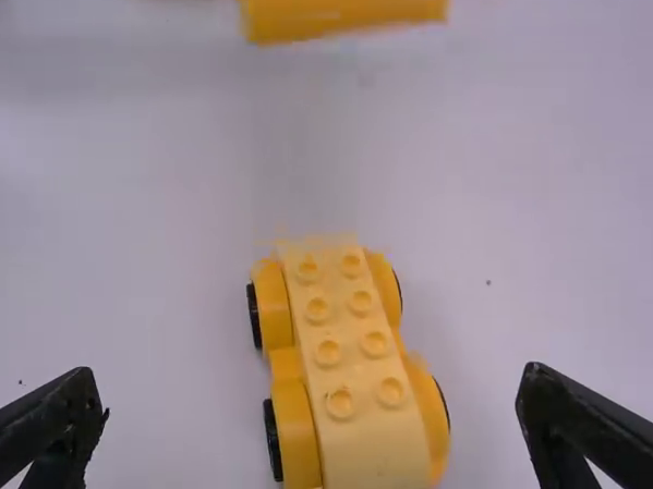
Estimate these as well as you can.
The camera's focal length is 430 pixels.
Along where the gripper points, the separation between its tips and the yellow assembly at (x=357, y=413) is 0.9 inches.
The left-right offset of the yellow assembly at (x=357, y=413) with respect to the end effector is 0.6 inches right.
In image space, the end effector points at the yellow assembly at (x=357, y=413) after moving down.
